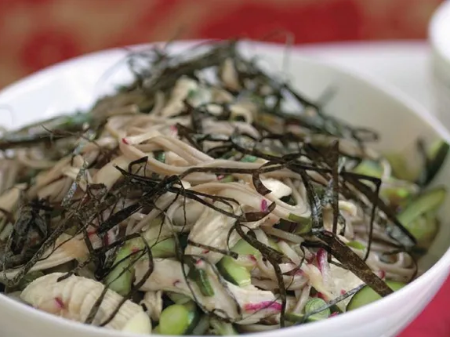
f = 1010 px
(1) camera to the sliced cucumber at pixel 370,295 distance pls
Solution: 46.7 cm
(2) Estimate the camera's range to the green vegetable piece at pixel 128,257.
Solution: 46.1 cm
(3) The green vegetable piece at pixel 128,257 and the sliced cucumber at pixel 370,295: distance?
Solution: 11.3 cm
